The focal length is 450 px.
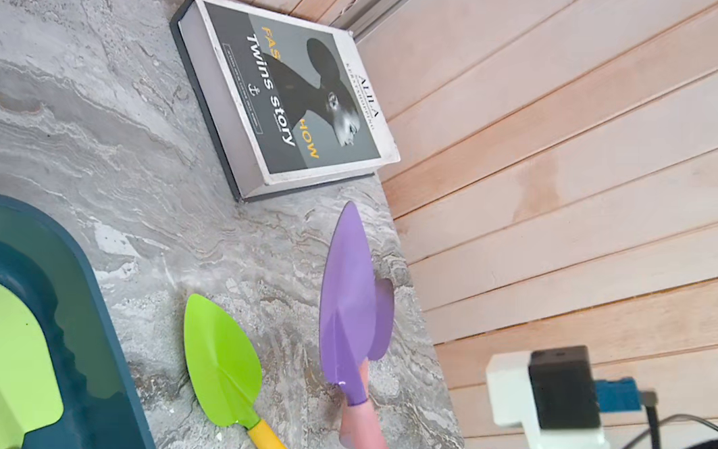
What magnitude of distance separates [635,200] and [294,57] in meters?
0.403

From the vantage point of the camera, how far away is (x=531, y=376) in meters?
0.227

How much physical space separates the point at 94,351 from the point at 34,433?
0.062m

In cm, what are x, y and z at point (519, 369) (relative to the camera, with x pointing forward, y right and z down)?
(23.0, 7.6, 6.8)

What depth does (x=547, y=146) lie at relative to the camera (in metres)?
0.614

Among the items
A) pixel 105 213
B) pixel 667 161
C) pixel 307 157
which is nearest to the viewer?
pixel 105 213

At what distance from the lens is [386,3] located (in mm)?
677

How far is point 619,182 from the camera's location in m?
0.582

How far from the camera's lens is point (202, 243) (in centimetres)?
37.4

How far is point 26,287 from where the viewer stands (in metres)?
0.242

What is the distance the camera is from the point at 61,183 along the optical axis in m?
0.294

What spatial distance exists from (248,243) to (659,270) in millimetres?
457

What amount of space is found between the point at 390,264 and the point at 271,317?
0.232 meters

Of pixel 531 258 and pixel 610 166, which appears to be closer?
pixel 610 166

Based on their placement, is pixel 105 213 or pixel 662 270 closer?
pixel 105 213

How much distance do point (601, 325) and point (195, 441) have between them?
1.638ft

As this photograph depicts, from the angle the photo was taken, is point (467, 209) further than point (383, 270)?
Yes

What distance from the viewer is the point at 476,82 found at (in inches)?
25.58

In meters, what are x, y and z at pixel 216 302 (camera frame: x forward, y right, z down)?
(0.366, -0.122, 0.062)

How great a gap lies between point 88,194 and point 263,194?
0.177 m

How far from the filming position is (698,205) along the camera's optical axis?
55.0 cm

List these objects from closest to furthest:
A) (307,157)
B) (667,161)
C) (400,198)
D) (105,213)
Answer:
(105,213), (307,157), (667,161), (400,198)

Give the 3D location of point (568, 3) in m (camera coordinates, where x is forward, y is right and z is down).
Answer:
(0.598, 0.223, -0.223)
